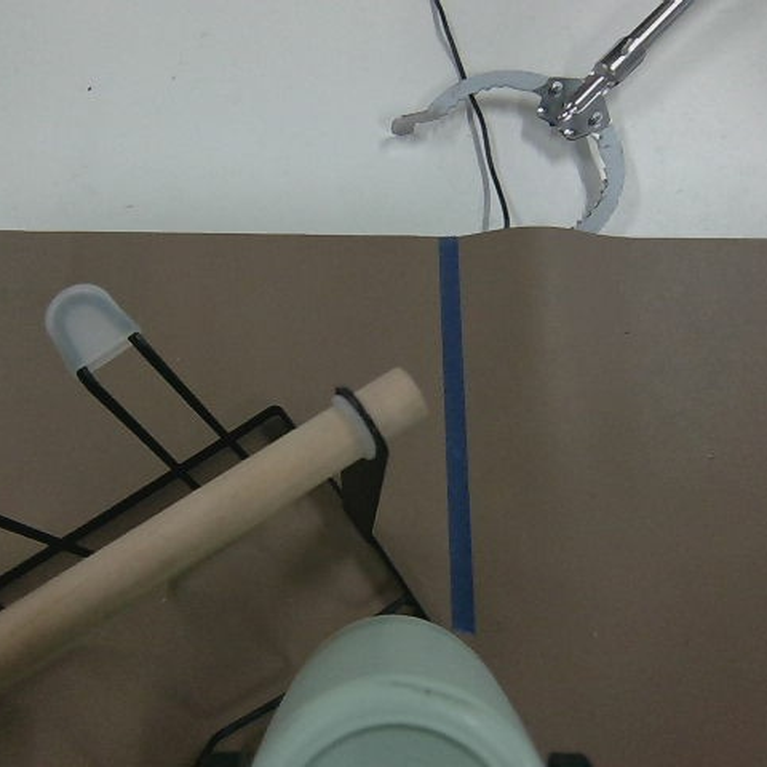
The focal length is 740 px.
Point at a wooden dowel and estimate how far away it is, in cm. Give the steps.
Pixel: (3, 647)
Edges: (77, 566), (108, 616)
Apparent size = √((108 - 77)² + (616 - 566)²) = 59 px
Real size ≈ 1.3 cm
Depth = focal length × real size / apparent size = 740 × 1.3 / 59 = 16.3 cm
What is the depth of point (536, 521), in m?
0.341
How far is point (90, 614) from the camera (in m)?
0.158
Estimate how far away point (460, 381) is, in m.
0.362
